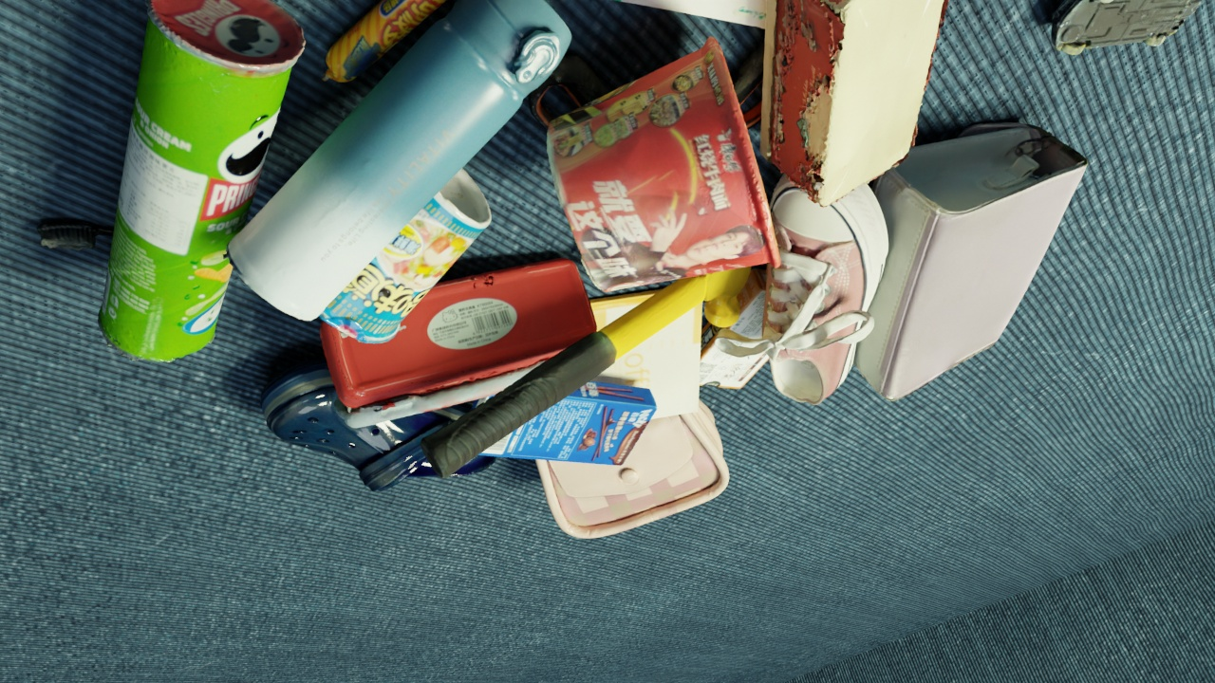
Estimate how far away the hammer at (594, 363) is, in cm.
64.2
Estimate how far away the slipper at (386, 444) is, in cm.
77.9
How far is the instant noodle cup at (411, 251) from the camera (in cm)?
56.3
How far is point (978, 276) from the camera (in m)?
0.652
